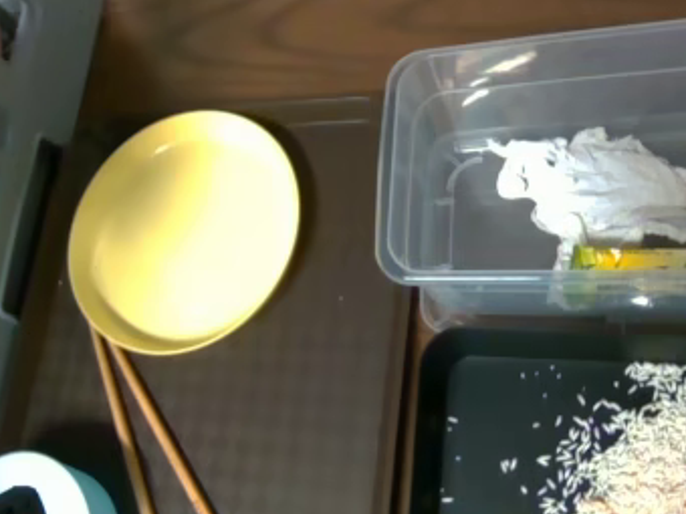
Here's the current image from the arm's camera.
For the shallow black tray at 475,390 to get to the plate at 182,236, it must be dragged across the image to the left.
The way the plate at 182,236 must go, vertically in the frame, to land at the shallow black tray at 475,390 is down.
